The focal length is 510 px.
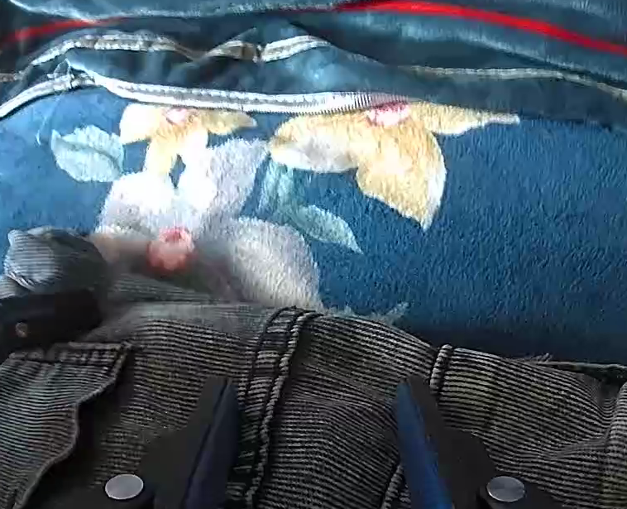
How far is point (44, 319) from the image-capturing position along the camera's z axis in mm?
147

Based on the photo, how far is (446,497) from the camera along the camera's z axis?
7.7 centimetres

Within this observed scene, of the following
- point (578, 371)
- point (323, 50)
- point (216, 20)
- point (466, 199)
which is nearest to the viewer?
point (578, 371)

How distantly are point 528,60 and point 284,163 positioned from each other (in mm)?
124

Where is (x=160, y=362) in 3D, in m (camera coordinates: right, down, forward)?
(-0.043, 0.031, 0.138)

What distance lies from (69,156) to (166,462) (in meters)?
0.221

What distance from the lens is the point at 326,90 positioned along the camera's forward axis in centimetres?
23.1

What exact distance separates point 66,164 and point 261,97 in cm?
11.3

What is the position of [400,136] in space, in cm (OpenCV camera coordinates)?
(3.7, -5.0, 20.9)

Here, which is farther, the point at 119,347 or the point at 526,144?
the point at 526,144

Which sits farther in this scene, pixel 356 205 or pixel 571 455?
pixel 356 205

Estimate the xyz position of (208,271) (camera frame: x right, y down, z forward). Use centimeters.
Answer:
(-4.1, 0.7, 19.7)

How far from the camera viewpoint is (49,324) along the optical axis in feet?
0.486

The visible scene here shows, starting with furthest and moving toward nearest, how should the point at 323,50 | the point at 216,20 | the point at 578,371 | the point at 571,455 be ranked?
the point at 216,20 > the point at 323,50 > the point at 578,371 > the point at 571,455

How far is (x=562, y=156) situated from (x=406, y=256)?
7.8 cm

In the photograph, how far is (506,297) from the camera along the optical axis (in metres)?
0.160

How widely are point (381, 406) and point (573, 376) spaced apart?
0.174ft

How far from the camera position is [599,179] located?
175mm

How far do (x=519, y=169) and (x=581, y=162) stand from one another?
27 mm

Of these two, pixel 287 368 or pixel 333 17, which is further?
pixel 333 17

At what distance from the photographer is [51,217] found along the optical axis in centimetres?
23.2

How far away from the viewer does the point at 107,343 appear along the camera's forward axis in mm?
148

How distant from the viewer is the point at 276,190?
208 millimetres
